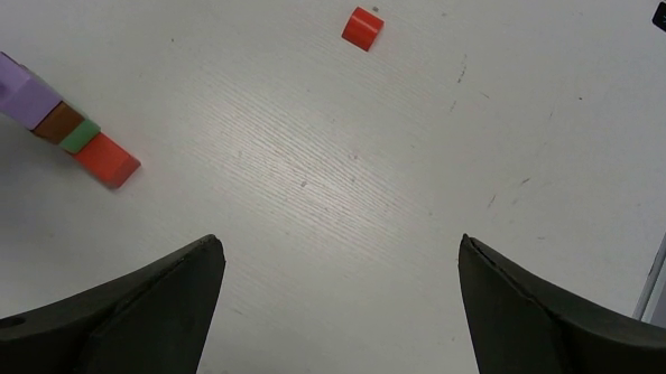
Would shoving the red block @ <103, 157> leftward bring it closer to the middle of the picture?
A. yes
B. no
B
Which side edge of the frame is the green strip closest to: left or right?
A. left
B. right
A
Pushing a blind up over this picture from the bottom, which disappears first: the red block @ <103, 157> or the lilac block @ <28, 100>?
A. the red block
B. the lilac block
A
